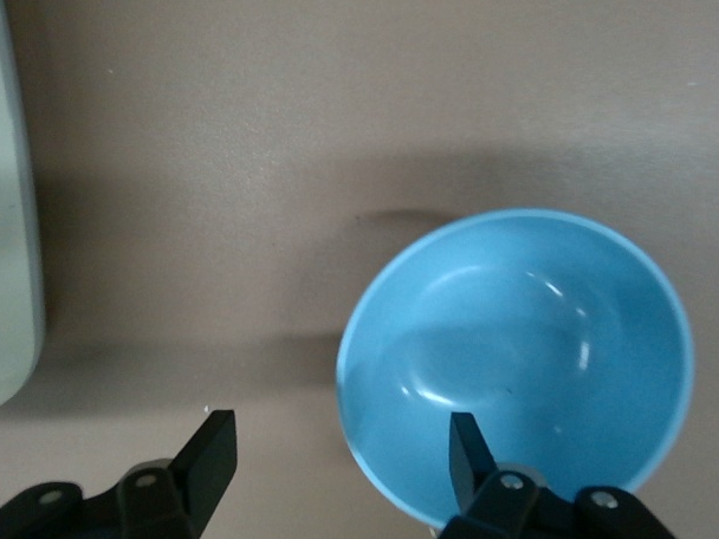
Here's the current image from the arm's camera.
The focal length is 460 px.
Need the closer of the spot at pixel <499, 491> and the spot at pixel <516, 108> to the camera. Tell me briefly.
It's the spot at pixel <499, 491>.
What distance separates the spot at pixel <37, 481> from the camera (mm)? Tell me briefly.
Somewhere near 242 millimeters.
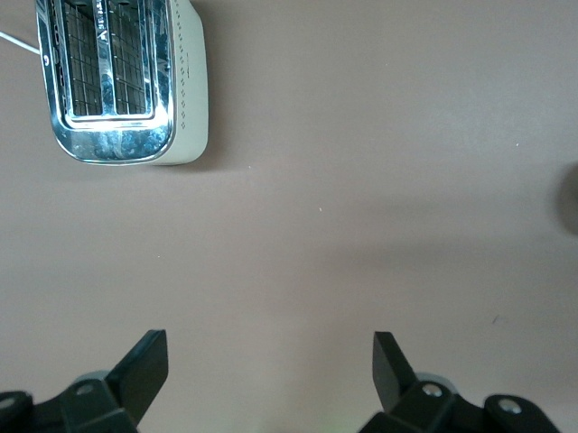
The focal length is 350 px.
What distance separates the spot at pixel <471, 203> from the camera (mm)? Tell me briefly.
Somewhere near 593 millimeters.
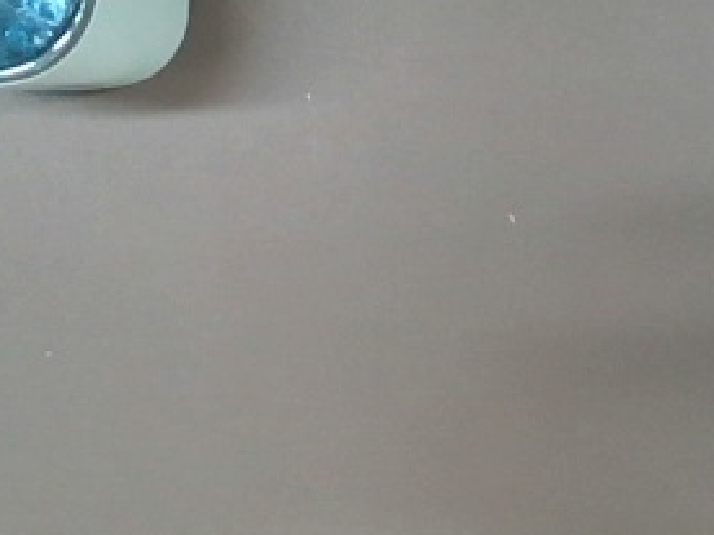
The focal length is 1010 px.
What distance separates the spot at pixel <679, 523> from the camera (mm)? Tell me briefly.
Somewhere near 615 millimeters.
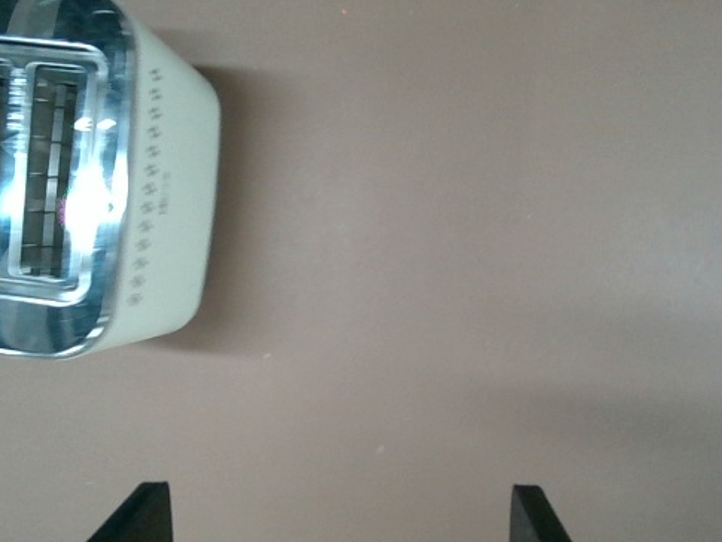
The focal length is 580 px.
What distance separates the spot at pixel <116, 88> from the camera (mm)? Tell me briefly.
Somewhere near 385 millimeters.
